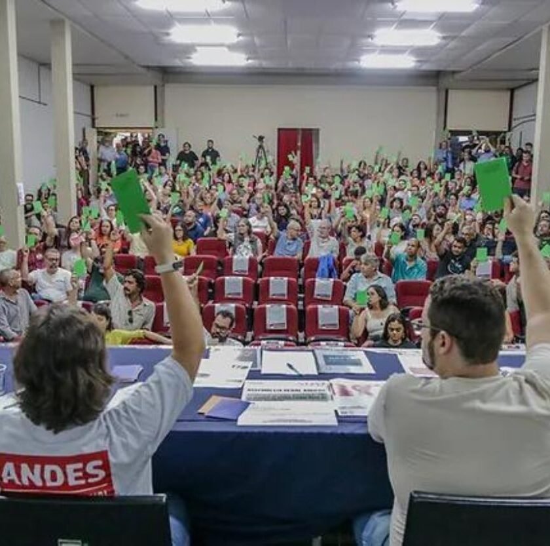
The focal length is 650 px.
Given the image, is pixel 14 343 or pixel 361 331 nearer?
pixel 14 343

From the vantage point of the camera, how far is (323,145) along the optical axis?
57.2 ft

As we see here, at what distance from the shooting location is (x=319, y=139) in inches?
685

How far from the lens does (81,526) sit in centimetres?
130

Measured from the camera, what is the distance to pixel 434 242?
7953 mm

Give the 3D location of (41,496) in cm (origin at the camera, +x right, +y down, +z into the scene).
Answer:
(-47, 45, 132)

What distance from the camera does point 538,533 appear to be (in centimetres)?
133

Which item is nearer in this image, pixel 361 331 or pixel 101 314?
pixel 101 314

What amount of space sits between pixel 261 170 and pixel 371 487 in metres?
14.1

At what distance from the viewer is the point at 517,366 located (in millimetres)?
2494

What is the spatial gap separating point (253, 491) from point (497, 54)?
11946 millimetres

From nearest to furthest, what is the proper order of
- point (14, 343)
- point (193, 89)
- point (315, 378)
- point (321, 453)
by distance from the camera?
point (321, 453) → point (315, 378) → point (14, 343) → point (193, 89)

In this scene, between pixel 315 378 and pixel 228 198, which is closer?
pixel 315 378

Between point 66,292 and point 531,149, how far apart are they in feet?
34.9

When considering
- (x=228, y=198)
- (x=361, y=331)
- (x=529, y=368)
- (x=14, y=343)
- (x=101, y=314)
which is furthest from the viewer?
(x=228, y=198)

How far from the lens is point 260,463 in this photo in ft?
6.52

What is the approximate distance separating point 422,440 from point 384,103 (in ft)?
54.4

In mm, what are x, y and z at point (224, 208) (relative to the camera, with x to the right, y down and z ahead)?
(-814, -1040, 10453)

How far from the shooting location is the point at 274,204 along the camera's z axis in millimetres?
11055

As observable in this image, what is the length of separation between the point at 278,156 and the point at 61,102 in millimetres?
8551

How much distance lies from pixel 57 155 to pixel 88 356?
28.9 ft

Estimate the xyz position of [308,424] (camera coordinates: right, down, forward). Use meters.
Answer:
(0.10, 0.46, 1.99)

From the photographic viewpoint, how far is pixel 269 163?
1667 centimetres
